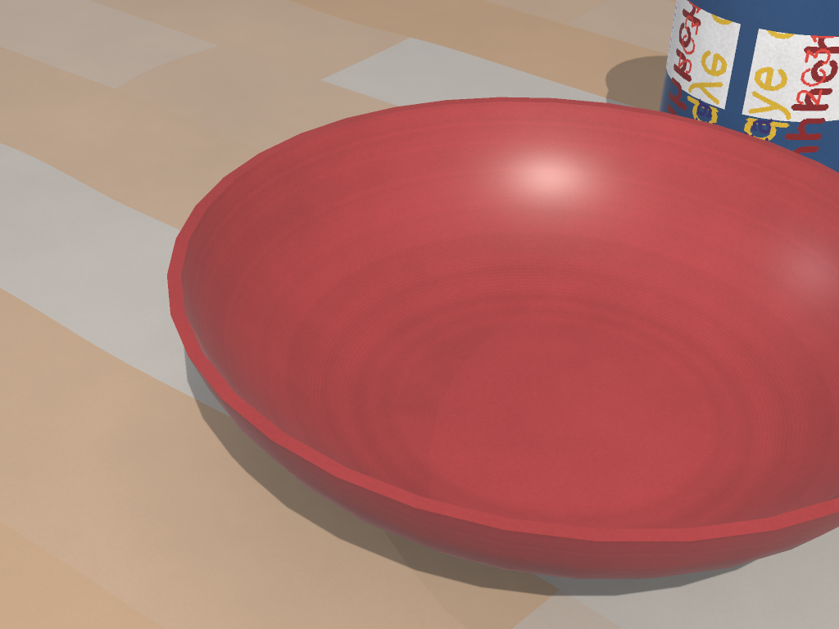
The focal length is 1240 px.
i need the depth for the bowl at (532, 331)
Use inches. Approx. 12.9 in
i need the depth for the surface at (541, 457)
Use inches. Approx. 11.2 in
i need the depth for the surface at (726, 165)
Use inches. Approx. 13.3 in
